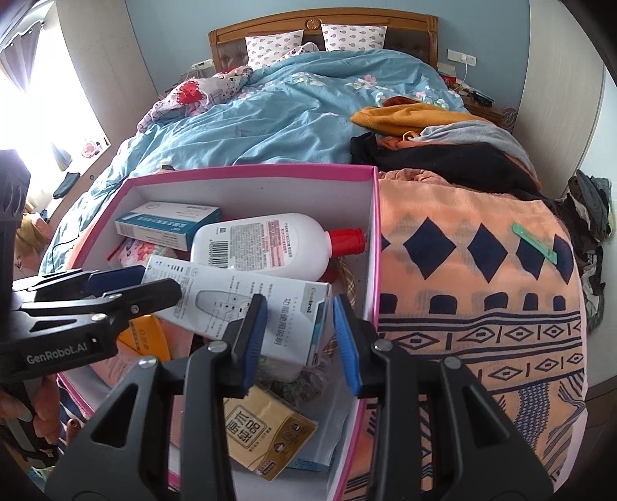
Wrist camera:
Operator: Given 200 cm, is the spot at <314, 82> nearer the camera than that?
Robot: yes
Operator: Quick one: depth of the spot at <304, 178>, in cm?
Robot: 19.2 cm
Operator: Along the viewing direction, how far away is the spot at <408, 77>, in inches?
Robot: 36.2 in
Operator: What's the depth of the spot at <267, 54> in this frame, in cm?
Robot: 128.1 cm
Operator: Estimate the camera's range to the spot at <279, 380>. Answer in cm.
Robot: 13.7 cm
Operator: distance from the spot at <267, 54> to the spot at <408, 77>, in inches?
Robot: 39.0 in
